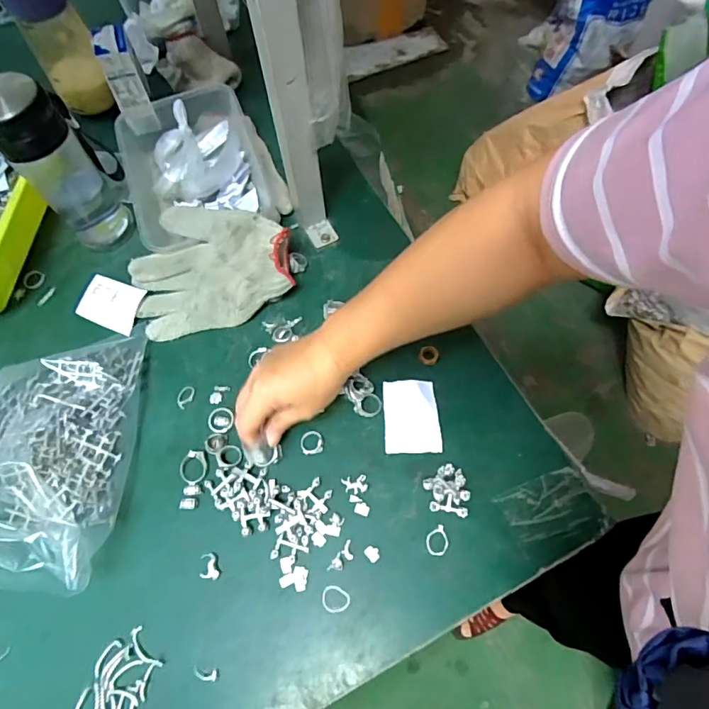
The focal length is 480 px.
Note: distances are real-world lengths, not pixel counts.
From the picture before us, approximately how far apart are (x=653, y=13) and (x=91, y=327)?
1604mm

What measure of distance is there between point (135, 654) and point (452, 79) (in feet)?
5.908

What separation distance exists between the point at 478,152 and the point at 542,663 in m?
1.247

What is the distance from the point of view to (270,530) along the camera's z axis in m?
0.425

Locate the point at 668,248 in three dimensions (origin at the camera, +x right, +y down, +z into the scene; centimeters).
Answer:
(13.3, -4.5, 20.2)

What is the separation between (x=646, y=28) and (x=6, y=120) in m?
1.599

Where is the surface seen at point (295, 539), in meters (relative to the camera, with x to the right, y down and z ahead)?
(-0.052, 0.163, 0.421)

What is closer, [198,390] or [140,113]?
[198,390]

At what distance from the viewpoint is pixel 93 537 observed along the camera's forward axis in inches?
15.96

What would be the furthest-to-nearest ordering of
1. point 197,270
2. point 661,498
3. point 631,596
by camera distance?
point 661,498 → point 197,270 → point 631,596

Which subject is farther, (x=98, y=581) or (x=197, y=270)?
(x=197, y=270)

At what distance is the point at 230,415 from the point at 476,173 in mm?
1110

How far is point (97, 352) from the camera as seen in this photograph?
501 mm

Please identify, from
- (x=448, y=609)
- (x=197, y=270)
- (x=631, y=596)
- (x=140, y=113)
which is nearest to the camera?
(x=631, y=596)

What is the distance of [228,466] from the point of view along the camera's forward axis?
0.449 metres

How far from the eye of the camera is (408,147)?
153.0cm

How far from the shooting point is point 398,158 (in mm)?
1488

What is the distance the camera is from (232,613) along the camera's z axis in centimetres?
40.3

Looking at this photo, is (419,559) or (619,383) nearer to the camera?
(419,559)

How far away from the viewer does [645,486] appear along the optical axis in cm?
105.7

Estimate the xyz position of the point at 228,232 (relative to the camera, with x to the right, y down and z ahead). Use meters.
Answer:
(-0.133, -0.129, 0.505)

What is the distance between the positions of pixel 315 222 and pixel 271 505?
1.071ft

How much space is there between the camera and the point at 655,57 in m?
0.960
